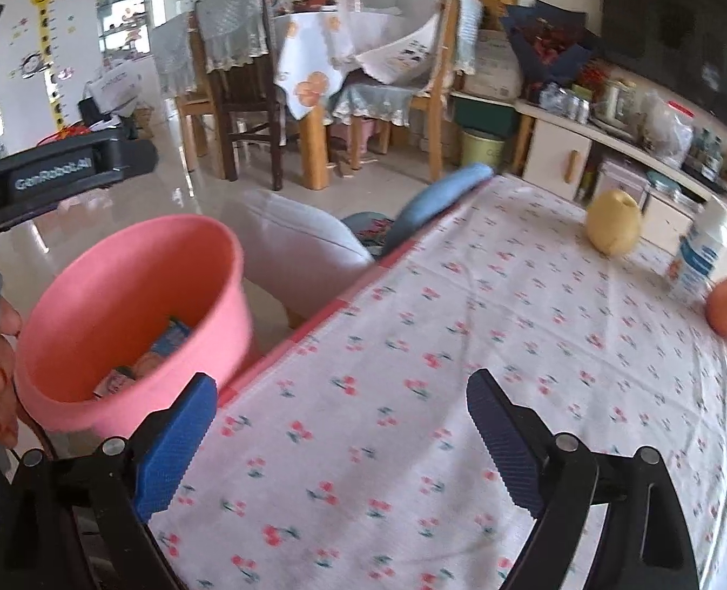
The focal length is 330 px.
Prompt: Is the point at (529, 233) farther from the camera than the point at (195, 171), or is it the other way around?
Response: The point at (195, 171) sits farther back.

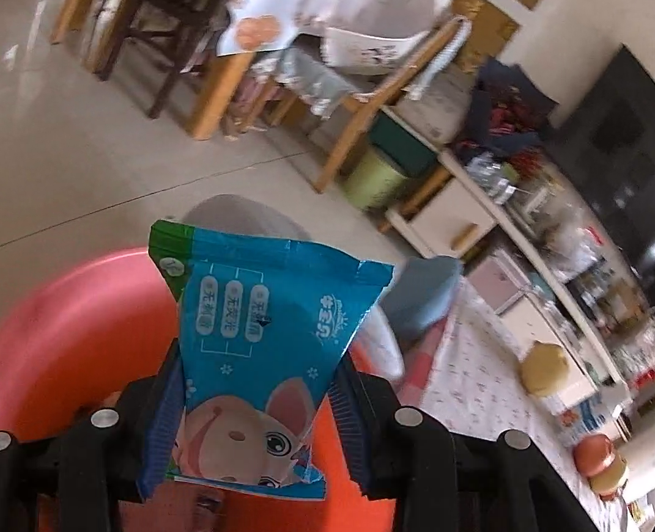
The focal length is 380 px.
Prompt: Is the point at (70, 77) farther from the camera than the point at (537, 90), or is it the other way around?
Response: The point at (537, 90) sits farther back.

